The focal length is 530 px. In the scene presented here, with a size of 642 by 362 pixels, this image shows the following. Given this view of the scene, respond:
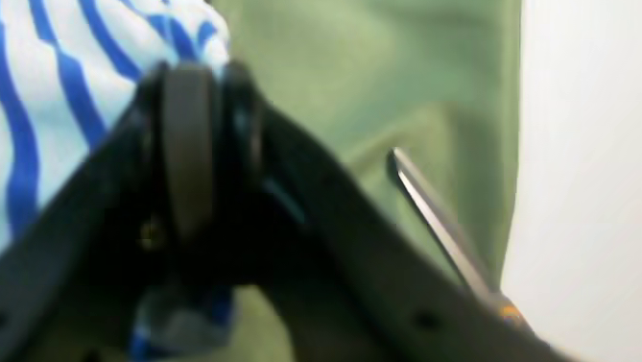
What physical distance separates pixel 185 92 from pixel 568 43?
0.285 meters

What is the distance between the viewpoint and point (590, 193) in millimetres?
314

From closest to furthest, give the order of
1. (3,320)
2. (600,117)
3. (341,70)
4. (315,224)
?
(3,320) < (315,224) < (341,70) < (600,117)

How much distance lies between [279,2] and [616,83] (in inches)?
7.98

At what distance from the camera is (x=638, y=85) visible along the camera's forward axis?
33.9 cm

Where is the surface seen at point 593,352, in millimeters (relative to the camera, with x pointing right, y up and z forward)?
(131, -84, 301)

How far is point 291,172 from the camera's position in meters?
0.087

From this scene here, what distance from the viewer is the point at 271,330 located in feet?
0.754

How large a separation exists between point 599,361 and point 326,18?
0.218 metres

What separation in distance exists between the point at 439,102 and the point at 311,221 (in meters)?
0.208

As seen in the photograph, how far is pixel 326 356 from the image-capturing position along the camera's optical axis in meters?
0.080

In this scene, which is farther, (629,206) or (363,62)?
(629,206)

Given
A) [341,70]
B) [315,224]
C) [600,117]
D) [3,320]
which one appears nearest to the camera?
[3,320]

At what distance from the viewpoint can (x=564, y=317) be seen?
11.67 inches

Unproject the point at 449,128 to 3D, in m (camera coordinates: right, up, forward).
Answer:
(0.060, 0.027, 0.273)

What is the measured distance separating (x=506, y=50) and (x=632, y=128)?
10.2cm

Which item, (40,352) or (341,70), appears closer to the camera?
(40,352)

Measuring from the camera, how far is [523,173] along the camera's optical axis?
29.7 cm

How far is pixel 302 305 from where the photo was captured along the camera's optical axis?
0.278 ft

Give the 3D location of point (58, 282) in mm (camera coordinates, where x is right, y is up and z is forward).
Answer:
(-32, -13, 60)

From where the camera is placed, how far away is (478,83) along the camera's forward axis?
277mm

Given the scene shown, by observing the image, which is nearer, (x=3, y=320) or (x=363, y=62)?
(x=3, y=320)

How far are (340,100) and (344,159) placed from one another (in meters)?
0.029
